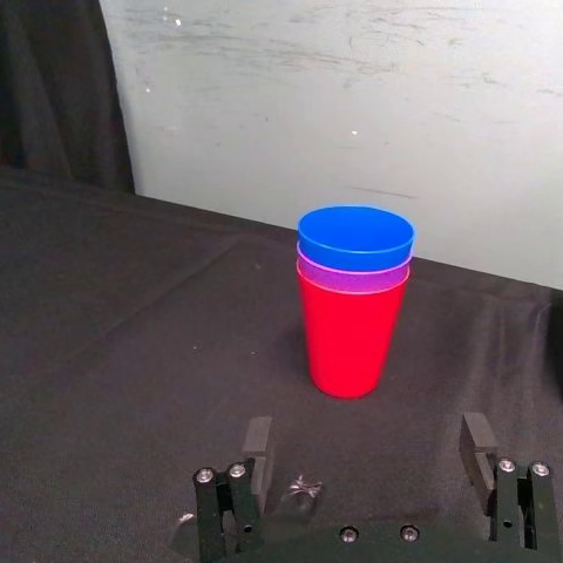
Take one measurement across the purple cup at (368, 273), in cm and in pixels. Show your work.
Physical size ≈ 5.7 cm
Opposite edges: (300, 267), (406, 277)
Size in the image = sqrt((406 - 300)^2 + (277 - 267)^2) = 106 px
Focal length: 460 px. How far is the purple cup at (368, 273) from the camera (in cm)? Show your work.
Depth = focal length * physical size / size in the image = 460 * 5.7 / 106 = 24.7 cm
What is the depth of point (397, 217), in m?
0.264
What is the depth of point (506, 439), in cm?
26.2
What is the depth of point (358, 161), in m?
0.739
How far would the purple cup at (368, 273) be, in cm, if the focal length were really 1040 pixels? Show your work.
Depth = focal length * physical size / size in the image = 1040 * 5.7 / 106 = 55.9 cm
